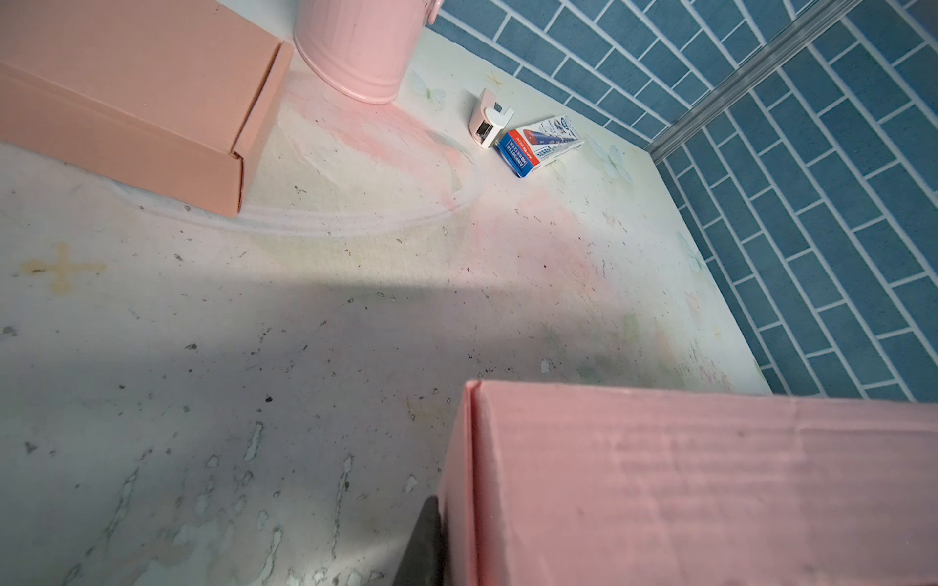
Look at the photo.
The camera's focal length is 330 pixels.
the box at pixel 141,88 in-plane end effector correction:
left 5.5 inches, up 4.3 inches
the glue carton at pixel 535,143 in-plane end effector correction:
right 4.0 inches, up 3.5 inches
the box at pixel 141,88 forward offset from the jaw tips along the gripper's pointing direction:
4.6 inches
